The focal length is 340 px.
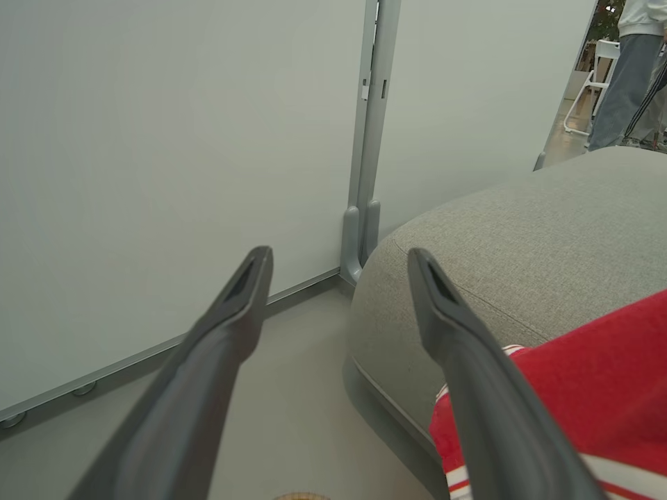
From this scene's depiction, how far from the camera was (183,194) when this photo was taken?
50.1 cm

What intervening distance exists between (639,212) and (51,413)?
3.271 ft

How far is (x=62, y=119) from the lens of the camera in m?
0.366

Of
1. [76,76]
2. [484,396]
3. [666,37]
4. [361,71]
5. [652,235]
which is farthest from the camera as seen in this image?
[666,37]

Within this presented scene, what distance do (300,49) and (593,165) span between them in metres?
0.641

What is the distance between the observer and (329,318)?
78.2 centimetres

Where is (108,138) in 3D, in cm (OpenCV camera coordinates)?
(-27.7, -13.8, 40.6)

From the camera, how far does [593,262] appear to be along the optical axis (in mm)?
389

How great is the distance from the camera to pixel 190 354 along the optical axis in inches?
2.71

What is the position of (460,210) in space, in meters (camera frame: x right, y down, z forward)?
(0.193, -0.061, 0.514)

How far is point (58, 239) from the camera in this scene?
0.420 metres

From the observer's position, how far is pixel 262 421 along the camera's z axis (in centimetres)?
57.0

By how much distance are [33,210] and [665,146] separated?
12.079ft

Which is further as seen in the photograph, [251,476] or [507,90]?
[507,90]

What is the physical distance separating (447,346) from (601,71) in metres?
3.804

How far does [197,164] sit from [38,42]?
21.9cm

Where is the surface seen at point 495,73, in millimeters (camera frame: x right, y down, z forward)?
(430, -466, 873)

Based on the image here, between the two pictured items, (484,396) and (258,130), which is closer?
(484,396)

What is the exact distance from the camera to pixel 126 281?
504 mm

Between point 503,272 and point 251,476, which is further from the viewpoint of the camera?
point 251,476

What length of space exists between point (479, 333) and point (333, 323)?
71.3cm

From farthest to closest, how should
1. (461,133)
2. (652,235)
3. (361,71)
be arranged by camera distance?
(461,133) → (361,71) → (652,235)

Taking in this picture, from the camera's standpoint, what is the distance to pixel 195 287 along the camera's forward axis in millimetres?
591
